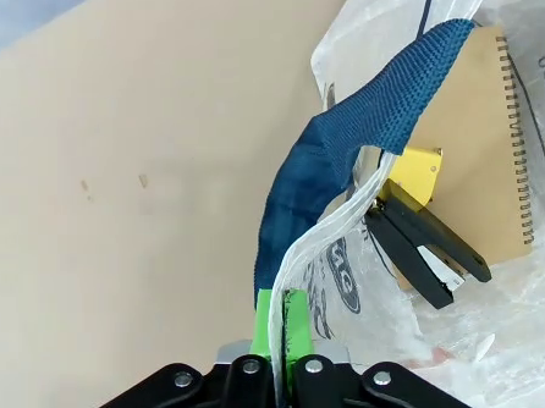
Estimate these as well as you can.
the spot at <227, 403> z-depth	89 mm
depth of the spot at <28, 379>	407 mm
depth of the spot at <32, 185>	397 mm
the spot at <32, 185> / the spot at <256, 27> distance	267 mm
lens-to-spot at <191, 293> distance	396 mm
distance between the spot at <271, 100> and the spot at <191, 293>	190 mm
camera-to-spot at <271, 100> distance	385 mm
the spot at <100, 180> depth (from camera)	395 mm
